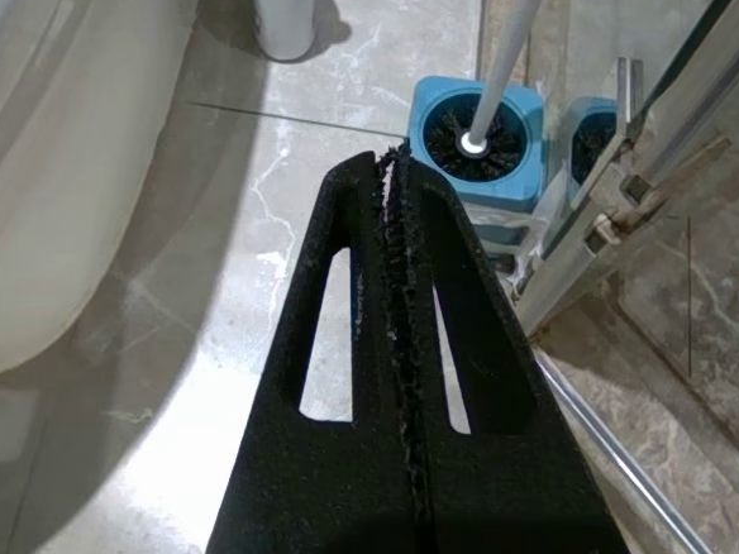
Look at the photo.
Range to pixel <339, 366>? Tell me briefly.

The depth is 69.7cm.

Is pixel <453, 61> in front of pixel <604, 415>, as seen from the camera? (yes/no)

No

Can you tell how far pixel <732, 418> is from the camera? Tell me briefly.

The camera is 68.8cm from pixel <732, 418>.

What's the distance from my viewpoint to pixel <181, 127>? Tell me briefly.

Estimated at 76.3cm.

distance from camera to pixel <195, 46>? Tell me briefly.

The depth is 79.7cm.

Depth of pixel <200, 230> from the viewer? Tell me briefly.

73.3cm or so.

Between pixel <181, 127> and pixel <339, 366>, how far is it? Tell me briefly.

I get 27.3cm.

Tell me the distance between pixel <200, 230> and pixel <195, 46>. Tell me briefly.

Around 20.0cm, point to point.

